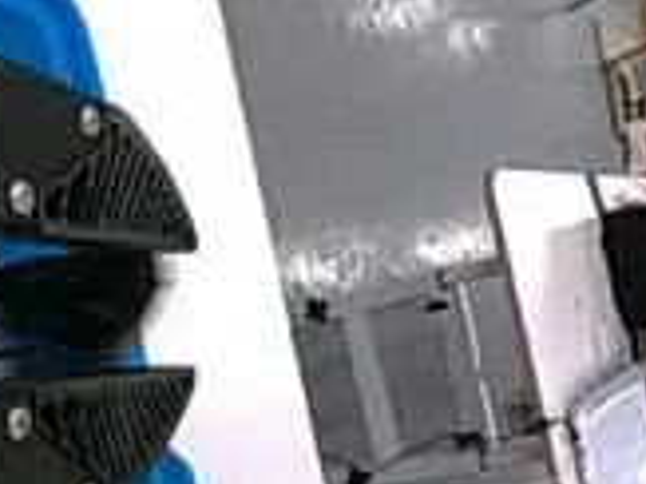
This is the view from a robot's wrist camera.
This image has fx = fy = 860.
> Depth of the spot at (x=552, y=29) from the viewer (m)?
3.808 m
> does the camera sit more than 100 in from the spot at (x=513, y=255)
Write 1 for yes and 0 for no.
0
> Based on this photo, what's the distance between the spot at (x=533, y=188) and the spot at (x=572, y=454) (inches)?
14.6 in
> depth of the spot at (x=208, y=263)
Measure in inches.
20.5 in
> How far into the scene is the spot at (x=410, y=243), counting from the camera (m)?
2.355 m
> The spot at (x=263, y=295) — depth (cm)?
55.2 cm
